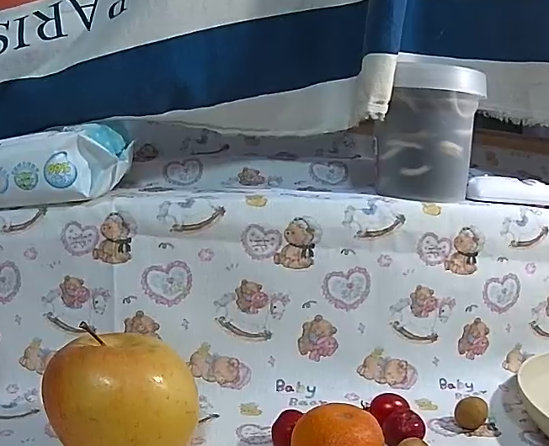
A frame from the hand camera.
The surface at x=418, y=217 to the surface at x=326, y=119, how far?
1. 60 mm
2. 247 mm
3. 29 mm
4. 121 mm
4
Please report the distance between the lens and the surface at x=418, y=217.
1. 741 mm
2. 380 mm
2
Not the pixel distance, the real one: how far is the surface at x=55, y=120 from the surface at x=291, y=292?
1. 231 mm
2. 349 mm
1
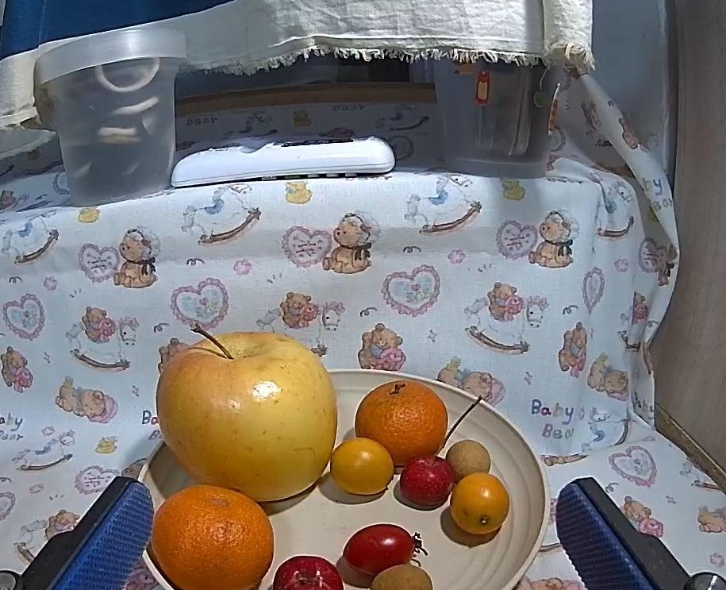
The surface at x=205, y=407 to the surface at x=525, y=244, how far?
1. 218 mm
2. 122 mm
1
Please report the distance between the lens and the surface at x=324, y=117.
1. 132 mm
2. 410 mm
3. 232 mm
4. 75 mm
2
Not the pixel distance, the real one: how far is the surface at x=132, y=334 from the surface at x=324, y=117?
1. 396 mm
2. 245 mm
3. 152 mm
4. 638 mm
2
